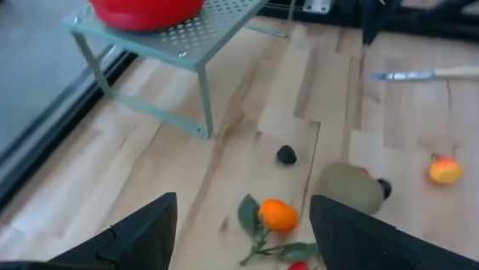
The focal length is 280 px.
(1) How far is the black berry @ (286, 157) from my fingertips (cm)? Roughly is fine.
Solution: Around 26 cm.
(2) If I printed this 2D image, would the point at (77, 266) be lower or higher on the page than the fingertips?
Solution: Lower.
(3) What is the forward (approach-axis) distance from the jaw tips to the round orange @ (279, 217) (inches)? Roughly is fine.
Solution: Around 6 in.
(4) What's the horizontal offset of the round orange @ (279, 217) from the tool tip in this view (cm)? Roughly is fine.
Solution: 5 cm right.
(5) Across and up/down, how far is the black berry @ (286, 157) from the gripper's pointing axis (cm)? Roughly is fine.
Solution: 8 cm right / 7 cm down.
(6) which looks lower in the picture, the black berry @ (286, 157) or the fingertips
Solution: The fingertips.
